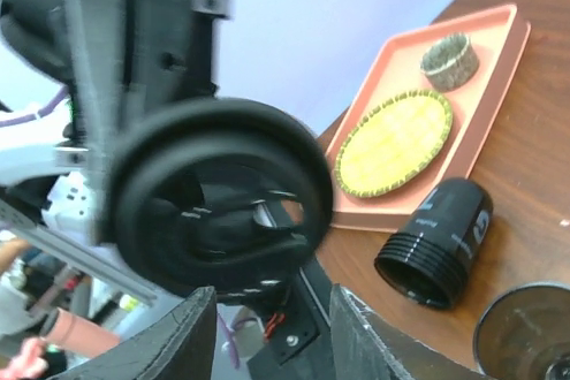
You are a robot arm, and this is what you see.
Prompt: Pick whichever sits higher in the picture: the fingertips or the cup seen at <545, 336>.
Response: the fingertips

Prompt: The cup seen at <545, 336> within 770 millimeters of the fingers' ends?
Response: yes

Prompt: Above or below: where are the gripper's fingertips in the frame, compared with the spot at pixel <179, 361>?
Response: above

